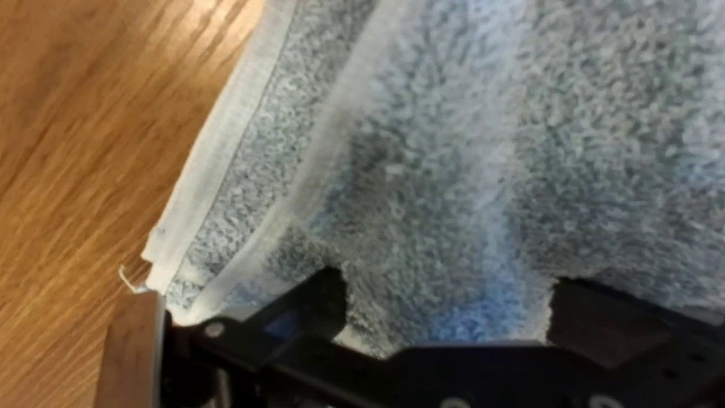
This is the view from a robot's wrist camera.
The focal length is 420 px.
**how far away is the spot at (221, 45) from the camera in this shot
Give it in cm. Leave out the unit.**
11.4

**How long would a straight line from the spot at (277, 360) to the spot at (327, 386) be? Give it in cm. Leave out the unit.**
1.3

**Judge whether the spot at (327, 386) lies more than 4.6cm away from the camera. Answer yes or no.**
Yes

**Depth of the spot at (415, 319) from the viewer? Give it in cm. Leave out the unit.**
13.1

